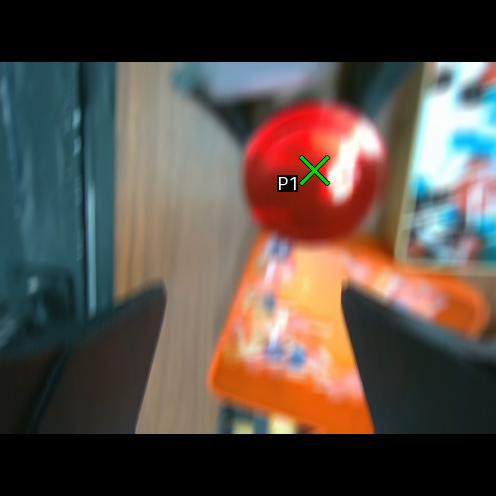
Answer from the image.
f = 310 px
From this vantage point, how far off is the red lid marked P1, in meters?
0.13 metres.
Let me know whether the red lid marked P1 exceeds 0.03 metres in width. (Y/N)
Y.
